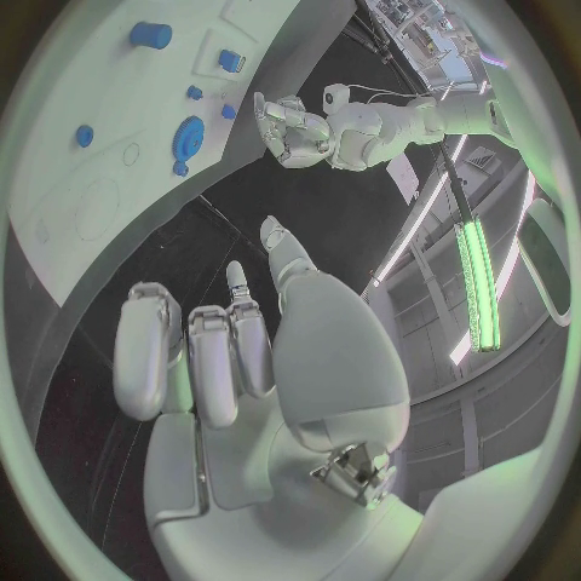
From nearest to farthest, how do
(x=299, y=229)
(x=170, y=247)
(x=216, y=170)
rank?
(x=216, y=170) → (x=170, y=247) → (x=299, y=229)

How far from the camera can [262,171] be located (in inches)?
34.17

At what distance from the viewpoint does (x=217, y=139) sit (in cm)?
27.5

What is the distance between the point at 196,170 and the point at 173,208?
0.08m

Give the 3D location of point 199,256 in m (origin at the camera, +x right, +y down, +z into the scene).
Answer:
(-0.430, -0.135, 0.743)

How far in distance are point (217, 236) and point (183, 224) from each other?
0.646 ft

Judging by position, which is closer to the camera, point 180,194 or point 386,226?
point 180,194

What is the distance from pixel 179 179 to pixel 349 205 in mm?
1018

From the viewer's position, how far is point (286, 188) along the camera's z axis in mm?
921

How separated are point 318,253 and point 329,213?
22.6 cm

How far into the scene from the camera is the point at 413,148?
2.823 ft

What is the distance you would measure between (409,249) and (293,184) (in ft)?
8.77

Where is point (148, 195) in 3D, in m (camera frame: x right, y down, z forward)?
(-0.211, -0.116, 0.182)

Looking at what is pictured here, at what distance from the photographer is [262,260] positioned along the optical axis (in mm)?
932

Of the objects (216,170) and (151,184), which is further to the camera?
(216,170)

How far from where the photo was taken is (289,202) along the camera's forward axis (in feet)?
3.13

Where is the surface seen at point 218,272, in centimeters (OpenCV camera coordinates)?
(-34.7, -7.1, 80.7)

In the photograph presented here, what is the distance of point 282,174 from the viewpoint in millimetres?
890

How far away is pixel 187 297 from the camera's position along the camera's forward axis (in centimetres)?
68.9

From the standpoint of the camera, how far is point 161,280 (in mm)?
582

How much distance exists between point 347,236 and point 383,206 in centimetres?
34.0

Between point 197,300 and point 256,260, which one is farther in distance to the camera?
point 256,260

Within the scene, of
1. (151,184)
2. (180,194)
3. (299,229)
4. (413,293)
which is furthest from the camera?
(413,293)
